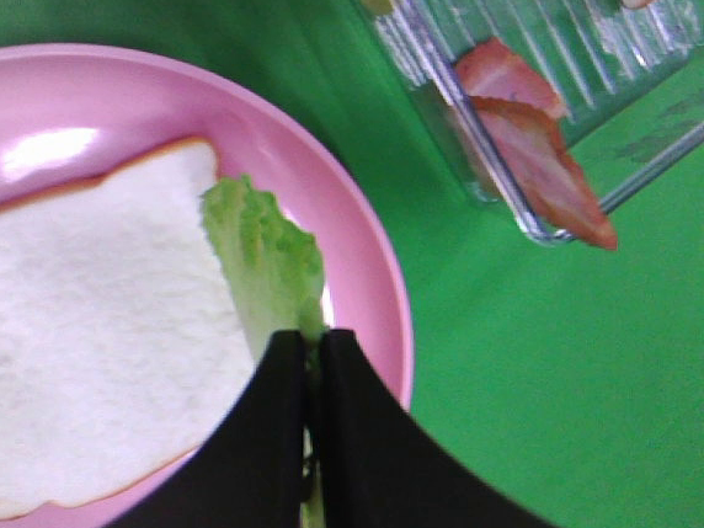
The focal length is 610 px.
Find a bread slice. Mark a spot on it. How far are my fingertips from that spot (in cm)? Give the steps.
Where the fingertips would meet: pixel (307, 373), depth ≈ 12.1 cm
Bread slice: pixel (84, 355), depth ≈ 19.0 cm
Ahead = object depth − fingertip depth = 19.0 − 12.1 = 6.9 cm
Right of the fingertips ≈ -7.0 cm
Down from the fingertips ≈ 1.2 cm
Total distance = √(ahead² + right² + down²) = √(6.9² + (-7.0)² + 1.2²) = 9.9 cm
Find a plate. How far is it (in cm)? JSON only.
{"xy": [81, 106], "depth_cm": 19.4}
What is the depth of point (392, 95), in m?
0.237
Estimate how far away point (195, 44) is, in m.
0.217
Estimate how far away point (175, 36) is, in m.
0.216
